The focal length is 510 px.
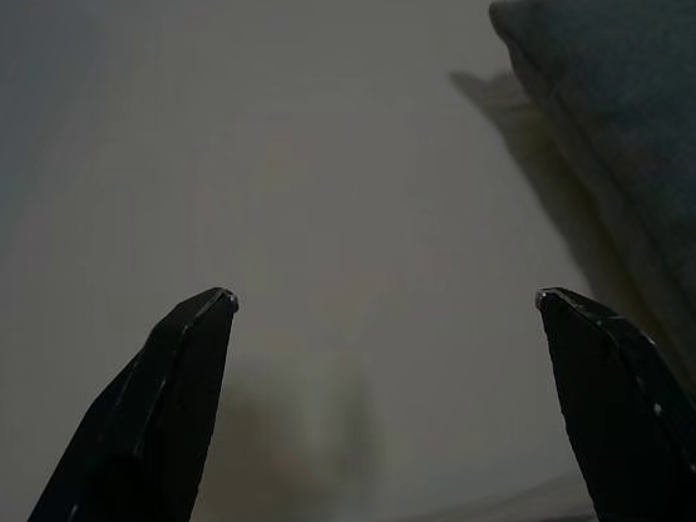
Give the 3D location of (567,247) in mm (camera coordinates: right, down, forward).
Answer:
(158, -10, 367)

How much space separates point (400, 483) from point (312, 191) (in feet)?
0.732

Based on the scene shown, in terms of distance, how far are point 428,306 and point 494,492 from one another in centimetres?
12.1

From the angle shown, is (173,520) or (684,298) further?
(684,298)

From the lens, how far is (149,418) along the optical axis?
70 mm

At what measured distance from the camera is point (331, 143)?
433mm

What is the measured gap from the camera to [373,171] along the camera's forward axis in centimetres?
41.5

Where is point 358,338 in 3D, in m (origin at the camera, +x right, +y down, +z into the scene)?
(0.007, 0.052, 0.349)

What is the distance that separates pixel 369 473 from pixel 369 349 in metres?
0.077

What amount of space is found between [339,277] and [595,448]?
29.0 centimetres

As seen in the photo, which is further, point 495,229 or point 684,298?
point 495,229

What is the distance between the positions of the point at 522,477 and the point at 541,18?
0.971 feet

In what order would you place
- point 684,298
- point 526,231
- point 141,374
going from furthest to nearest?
point 526,231
point 684,298
point 141,374

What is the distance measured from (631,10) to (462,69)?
0.165 metres

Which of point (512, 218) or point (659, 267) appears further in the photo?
point (512, 218)

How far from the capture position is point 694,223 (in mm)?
255

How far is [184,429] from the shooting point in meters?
0.081

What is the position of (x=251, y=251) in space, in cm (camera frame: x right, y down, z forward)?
(-7.3, -0.7, 38.9)

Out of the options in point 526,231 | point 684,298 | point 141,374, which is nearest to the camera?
point 141,374

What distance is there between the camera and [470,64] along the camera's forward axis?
18.28 inches

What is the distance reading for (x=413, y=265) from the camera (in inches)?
14.60

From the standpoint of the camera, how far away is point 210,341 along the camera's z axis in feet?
0.316

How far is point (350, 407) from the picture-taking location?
13.01 inches
